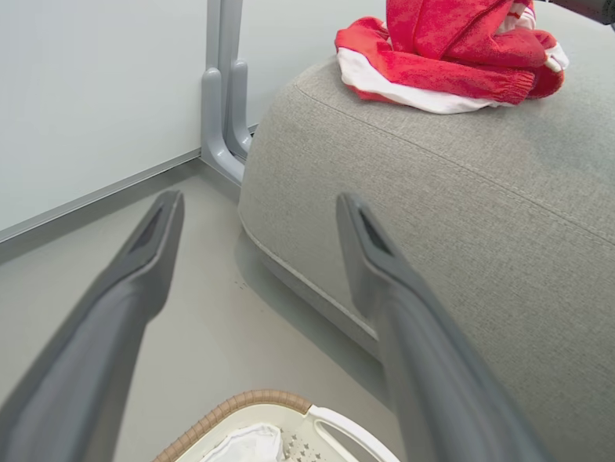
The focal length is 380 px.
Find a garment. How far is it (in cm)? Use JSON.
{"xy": [458, 56], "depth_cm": 36.9}
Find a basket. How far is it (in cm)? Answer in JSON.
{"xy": [264, 405], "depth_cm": 35.5}
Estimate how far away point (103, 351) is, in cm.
6.6
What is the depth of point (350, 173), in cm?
38.7
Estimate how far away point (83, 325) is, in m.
0.069
